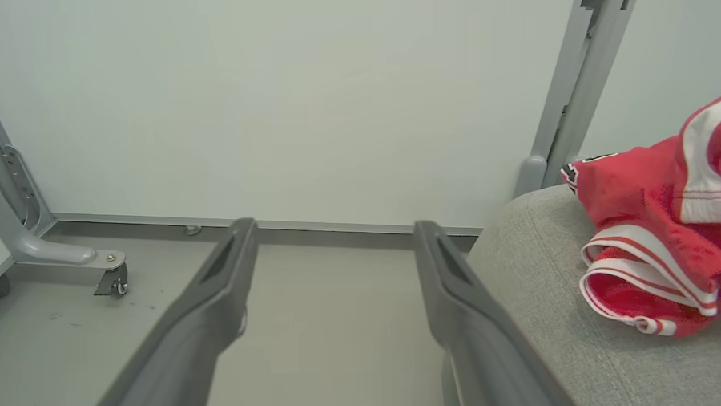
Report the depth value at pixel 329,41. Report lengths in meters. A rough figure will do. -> ~0.58 meters
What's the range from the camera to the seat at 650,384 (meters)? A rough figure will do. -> ~0.24 meters
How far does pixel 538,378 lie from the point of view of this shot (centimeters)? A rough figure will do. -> ~7 centimeters
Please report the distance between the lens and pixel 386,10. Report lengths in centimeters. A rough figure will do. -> ~56 centimeters
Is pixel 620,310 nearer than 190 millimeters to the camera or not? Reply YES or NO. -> NO
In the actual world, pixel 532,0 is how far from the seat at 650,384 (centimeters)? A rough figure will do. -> ~50 centimeters
